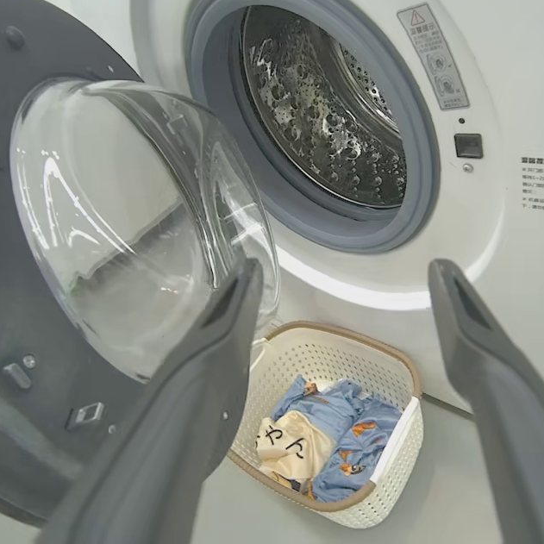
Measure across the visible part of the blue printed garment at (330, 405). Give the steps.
Actual size ~ 12.0 cm
Edge pixels: (287, 391), (358, 415)
Apparent size = sqrt((358 - 287)**2 + (415 - 391)**2) = 75 px
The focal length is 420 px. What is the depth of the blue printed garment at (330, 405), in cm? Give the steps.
Depth = focal length * actual size / apparent size = 420 * 12.0 / 75 = 67.2 cm
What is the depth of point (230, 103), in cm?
54.4
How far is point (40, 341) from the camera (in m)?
0.248
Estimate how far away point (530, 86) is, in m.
0.270
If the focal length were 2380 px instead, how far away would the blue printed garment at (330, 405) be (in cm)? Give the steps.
Depth = focal length * actual size / apparent size = 2380 * 12.0 / 75 = 380.8 cm
